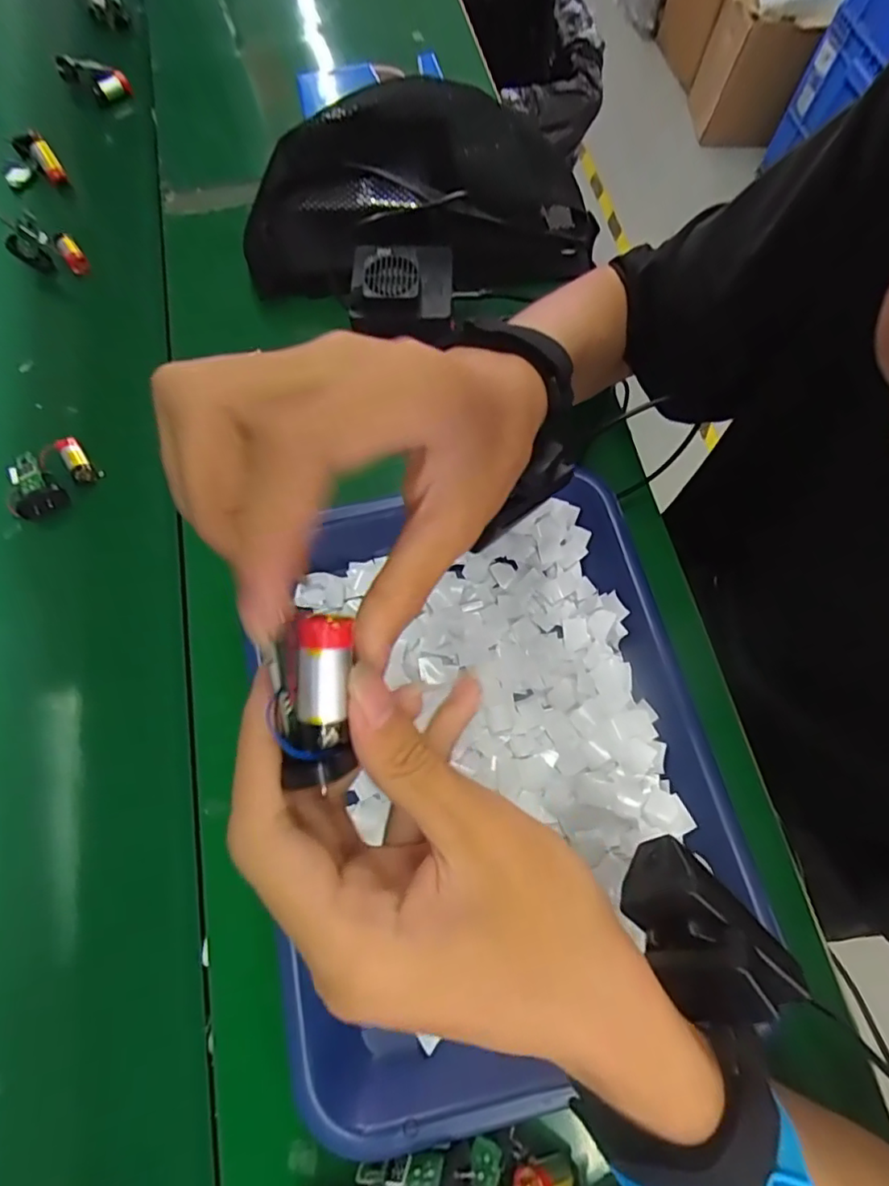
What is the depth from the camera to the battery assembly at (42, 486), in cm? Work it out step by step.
Opposite edges: (8, 509), (86, 451)
True span parallel to the image plane ≈ 7.2 cm
Span in pixels = √((86 - 8)² + (509 - 451)²) = 97 px
Focal length ≈ 560 px
Depth = focal length · true span / span in pixels = 560 · 7.2 / 97 = 41.6 cm
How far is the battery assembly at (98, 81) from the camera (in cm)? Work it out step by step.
Opposite edges: (57, 55), (125, 99)
True span parallel to the image plane ≈ 7.8 cm
Span in pixels = √((125 - 57)² + (99 - 55)²) = 81 px
Depth = focal length · true span / span in pixels = 560 · 7.8 / 81 = 53.9 cm
